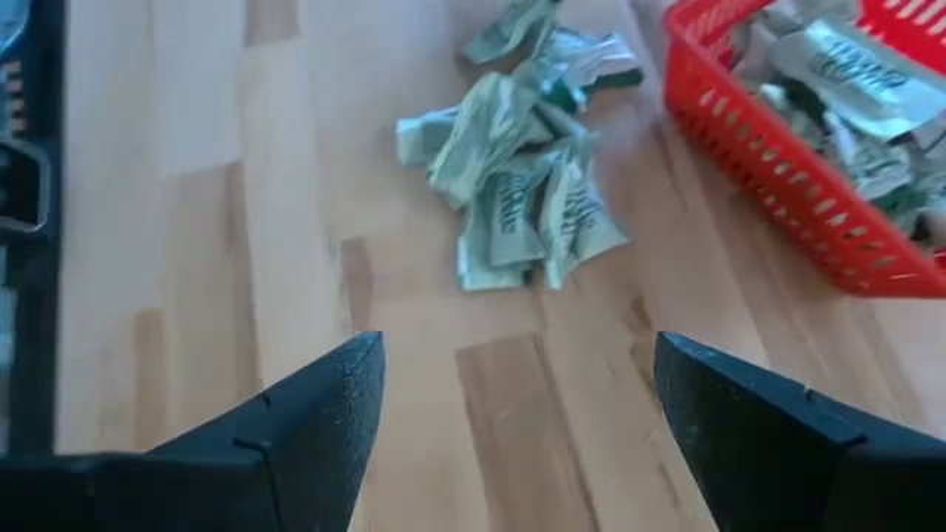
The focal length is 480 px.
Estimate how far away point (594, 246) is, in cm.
22.1
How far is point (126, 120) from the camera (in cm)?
27.0
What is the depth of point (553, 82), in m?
0.24
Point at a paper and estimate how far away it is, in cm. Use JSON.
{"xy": [497, 126], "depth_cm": 23.0}
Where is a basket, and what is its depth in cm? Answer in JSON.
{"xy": [872, 263], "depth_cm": 18.3}
